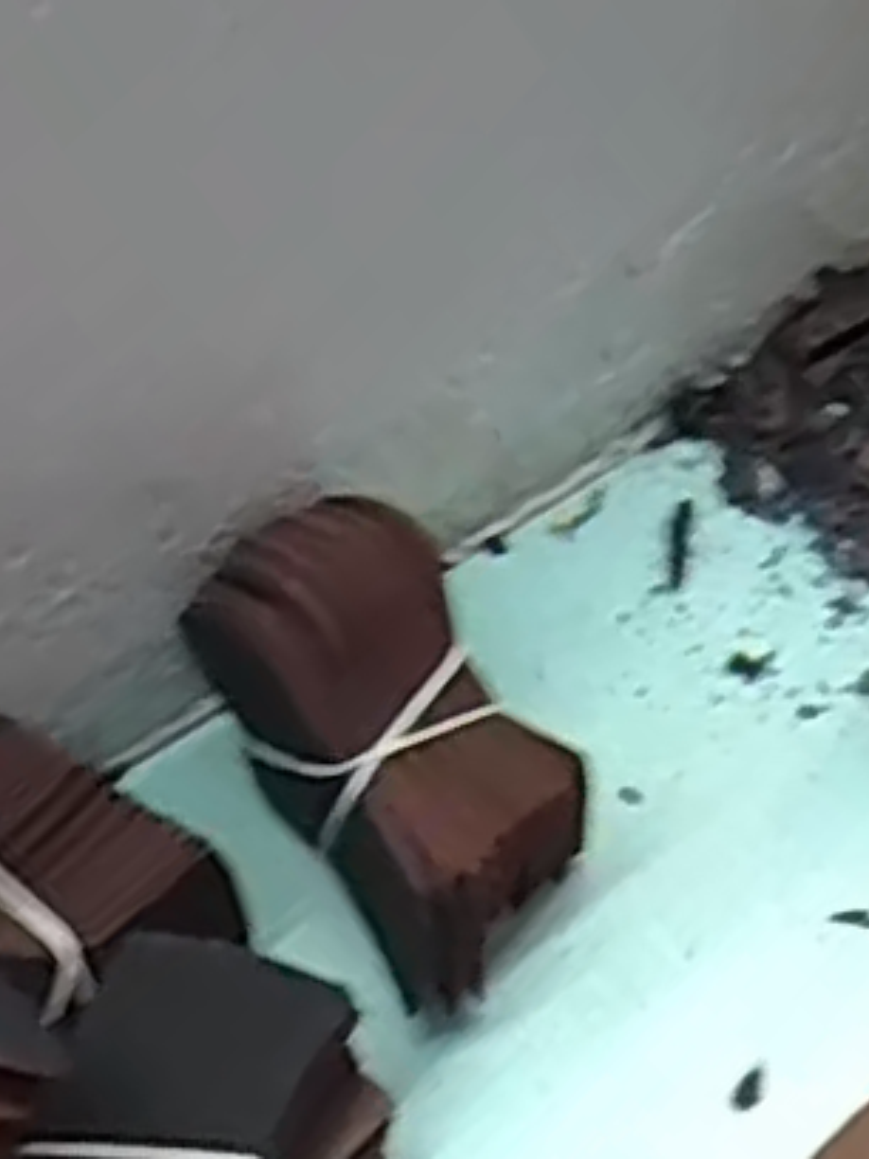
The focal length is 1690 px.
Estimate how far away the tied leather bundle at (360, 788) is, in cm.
56.7
